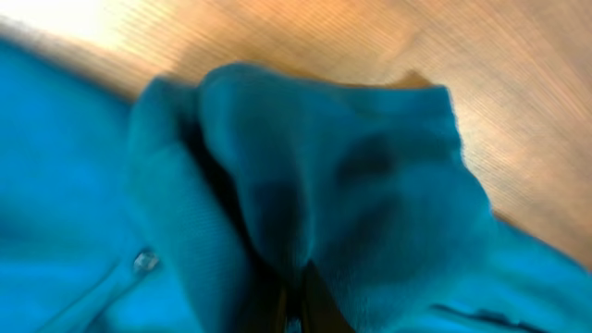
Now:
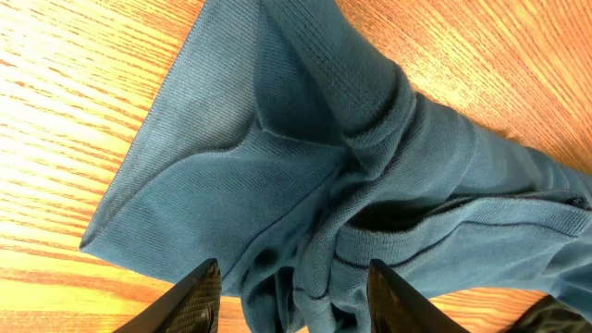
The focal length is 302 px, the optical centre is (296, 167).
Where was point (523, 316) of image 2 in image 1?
out of view
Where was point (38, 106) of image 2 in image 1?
out of view
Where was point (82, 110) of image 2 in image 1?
out of view
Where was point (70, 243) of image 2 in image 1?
out of view
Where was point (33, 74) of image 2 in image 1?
out of view
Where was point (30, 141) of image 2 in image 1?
out of view
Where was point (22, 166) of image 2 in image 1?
out of view
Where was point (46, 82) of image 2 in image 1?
out of view
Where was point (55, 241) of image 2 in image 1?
out of view
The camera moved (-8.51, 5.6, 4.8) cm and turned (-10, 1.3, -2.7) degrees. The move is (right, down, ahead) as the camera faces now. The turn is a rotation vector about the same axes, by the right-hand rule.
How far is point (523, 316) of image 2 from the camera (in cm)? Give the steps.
Same point in image 1: out of view, so can't triangulate
Depth by eye ≈ 49.7 cm
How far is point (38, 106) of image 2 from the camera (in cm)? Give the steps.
Same point in image 1: out of view, so can't triangulate
Depth by eye ≈ 11.6 cm
